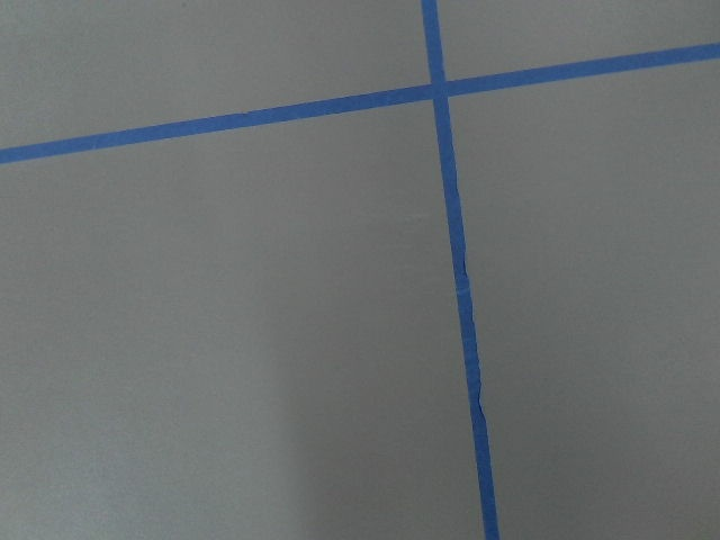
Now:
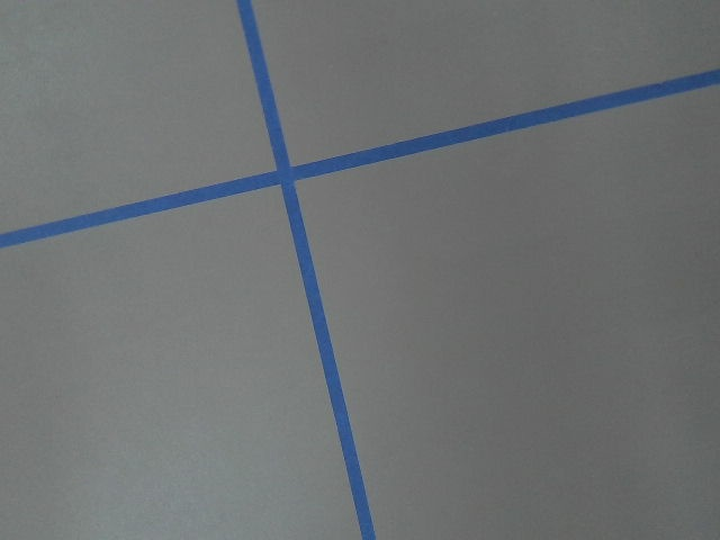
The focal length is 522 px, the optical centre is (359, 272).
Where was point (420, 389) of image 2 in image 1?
[16, 398]
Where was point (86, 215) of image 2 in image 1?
out of view
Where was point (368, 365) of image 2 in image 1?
out of view
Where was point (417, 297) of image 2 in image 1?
[15, 306]
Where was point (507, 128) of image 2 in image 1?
[104, 146]
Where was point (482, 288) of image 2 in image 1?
[76, 303]
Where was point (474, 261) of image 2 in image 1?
[69, 275]
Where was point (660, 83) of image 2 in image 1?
[255, 112]
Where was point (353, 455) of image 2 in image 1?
out of view
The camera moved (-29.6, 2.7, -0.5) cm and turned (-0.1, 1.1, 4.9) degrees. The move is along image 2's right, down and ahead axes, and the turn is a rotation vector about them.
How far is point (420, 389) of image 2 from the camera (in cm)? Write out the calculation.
In image 1: (16, 398)
Lens distortion: small
With the camera's turn undone = (16, 398) rotated by (0.1, -1.1, -4.9) degrees = (14, 428)
Disparity in x = 14 - 420 = -406 px
Pixels from centre = 14 - 359 = -345 px
Depth = (focal length * move right - pixels from centre * move ahead) / disparity = (522 * (-29.6) - (-345) * (-0.5)) / (-406) = (-15451.2 - 172.5) / (-406) = -15623.7 / (-406) = 38.5 cm
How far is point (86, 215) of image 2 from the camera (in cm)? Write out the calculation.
In image 1: out of view, so can't triangulate
Depth ≈ 37.7 cm
